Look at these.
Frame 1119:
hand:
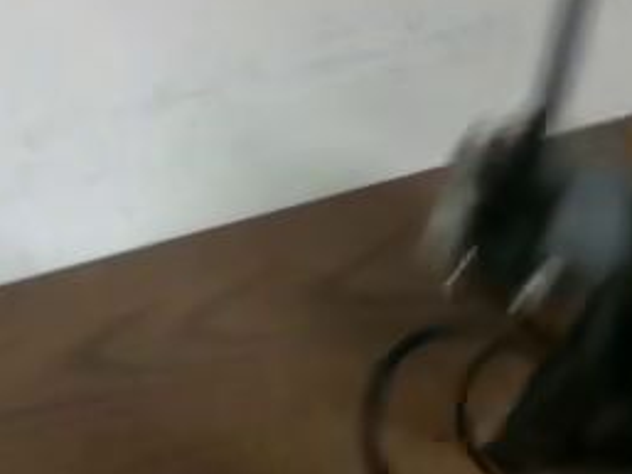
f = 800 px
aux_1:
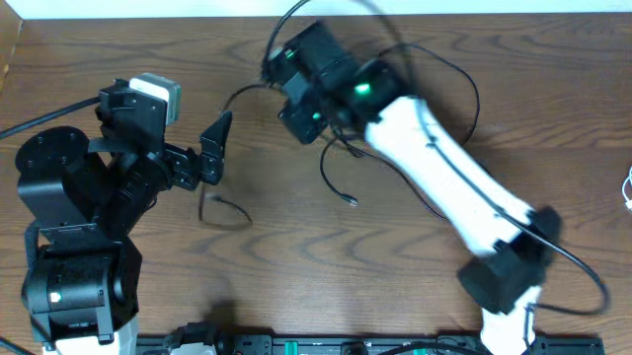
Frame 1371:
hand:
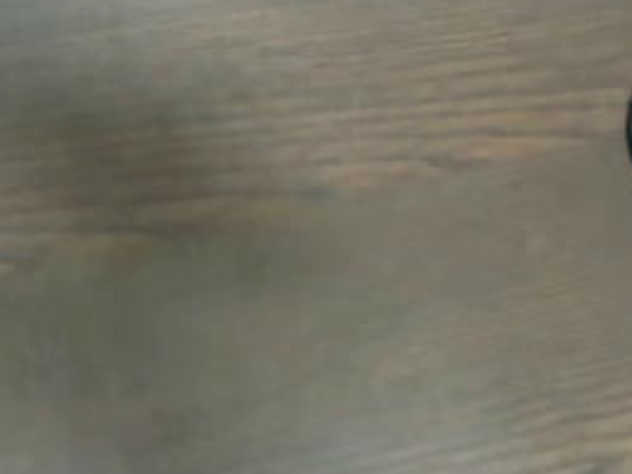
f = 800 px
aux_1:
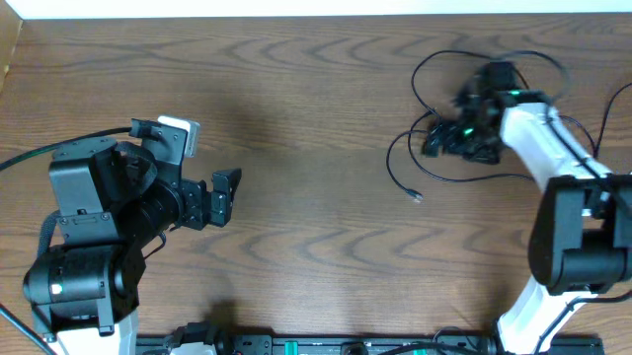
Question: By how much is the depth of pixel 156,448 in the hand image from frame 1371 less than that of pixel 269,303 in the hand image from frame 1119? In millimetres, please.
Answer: 248 mm

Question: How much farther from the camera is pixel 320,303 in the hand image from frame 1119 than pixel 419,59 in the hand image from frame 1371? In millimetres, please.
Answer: 141 mm

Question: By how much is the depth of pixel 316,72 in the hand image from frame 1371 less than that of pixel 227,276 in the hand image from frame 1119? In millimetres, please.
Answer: 179 mm

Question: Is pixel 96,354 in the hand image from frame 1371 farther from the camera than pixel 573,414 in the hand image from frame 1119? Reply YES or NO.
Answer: YES

